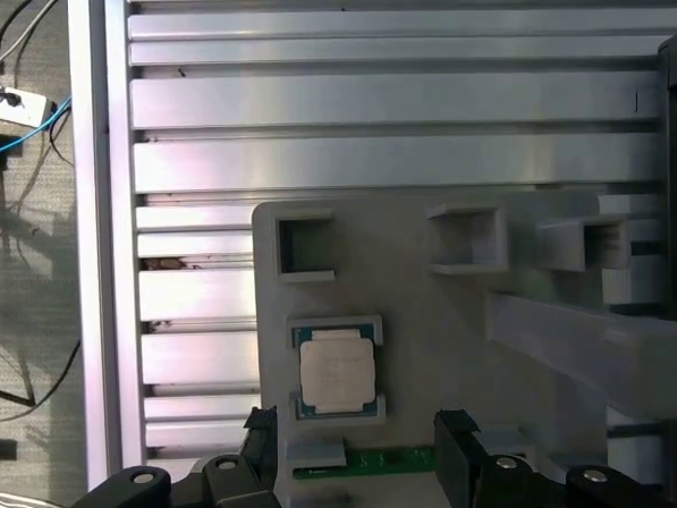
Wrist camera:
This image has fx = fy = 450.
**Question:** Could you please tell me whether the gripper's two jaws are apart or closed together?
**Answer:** The gripper's two jaws are apart, with a wide gap between them.

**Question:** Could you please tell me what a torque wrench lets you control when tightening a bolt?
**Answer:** The amount of torque applied.

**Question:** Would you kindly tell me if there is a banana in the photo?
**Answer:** No, there isn't one.

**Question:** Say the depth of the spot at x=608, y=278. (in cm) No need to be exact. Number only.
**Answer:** 29

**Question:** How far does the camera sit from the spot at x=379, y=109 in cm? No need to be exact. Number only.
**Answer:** 28

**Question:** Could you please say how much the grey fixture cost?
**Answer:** Sorry, the photo can't tell me its price.

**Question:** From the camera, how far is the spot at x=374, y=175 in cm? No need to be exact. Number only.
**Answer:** 28

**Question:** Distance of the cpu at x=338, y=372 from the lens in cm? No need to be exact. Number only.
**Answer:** 26

